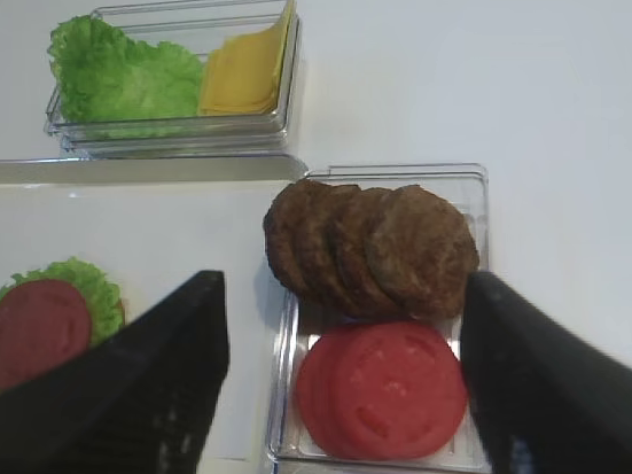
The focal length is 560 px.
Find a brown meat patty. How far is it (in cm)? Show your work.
Position in the image: (290, 208)
Endpoints: (285, 286), (301, 181)
Span in the image = sqrt((301 - 285)**2 + (286 - 181)**2) = 106 px
True span ~ 7.5 cm
Distance = focal length * true span / span in the image = 560 * 7.5 / 106 = 39.6 cm
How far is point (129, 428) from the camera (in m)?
0.072
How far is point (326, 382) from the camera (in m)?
0.357
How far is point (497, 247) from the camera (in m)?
0.412
